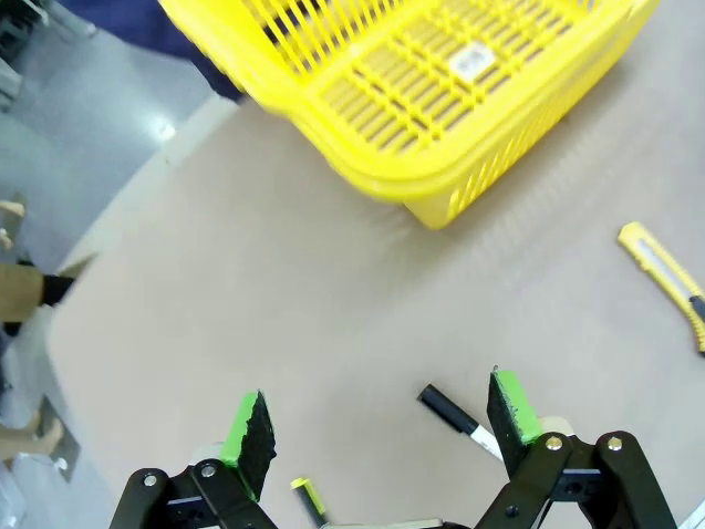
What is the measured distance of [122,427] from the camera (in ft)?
1.180

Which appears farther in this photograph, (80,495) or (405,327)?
(80,495)

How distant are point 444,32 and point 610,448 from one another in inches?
15.47

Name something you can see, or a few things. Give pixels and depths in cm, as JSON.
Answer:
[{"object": "small white label", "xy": [474, 60], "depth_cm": 33.2}]

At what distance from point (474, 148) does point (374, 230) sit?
0.674ft

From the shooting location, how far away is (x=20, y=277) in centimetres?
119.6

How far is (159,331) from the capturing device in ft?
1.206

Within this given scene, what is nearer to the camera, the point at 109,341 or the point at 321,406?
the point at 321,406

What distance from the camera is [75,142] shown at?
6.137ft

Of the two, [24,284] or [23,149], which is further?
[23,149]

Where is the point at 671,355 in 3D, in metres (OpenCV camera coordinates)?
(0.265, 0.073, 0.250)

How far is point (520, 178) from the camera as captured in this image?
31.1 cm

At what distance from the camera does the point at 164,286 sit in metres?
0.376

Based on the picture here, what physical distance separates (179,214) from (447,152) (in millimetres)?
334

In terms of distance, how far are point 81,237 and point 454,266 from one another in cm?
197.3

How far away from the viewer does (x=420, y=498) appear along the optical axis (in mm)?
280

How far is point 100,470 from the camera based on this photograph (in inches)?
14.07

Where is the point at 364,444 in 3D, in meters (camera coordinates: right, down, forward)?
(0.010, 0.145, 0.301)
